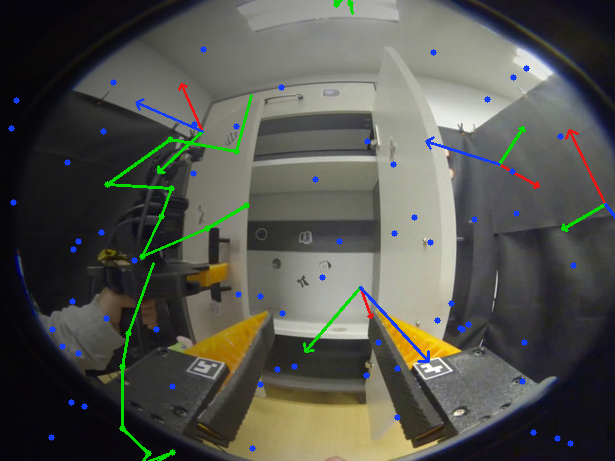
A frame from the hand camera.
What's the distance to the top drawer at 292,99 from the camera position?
roughly 464 mm

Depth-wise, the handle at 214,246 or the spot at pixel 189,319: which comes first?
the handle at 214,246

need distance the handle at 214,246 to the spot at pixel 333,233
roughly 469 mm

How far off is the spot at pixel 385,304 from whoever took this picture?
roughly 322 mm

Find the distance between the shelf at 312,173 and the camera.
roughly 512 mm

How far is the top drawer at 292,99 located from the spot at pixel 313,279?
roughly 673 mm

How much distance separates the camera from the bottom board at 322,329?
roughly 459 mm

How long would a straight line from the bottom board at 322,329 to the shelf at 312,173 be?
roughly 453 mm

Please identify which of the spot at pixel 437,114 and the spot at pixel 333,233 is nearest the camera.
the spot at pixel 333,233

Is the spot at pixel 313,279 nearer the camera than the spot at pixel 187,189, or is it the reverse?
the spot at pixel 187,189

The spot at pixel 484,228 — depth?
roughly 784 mm

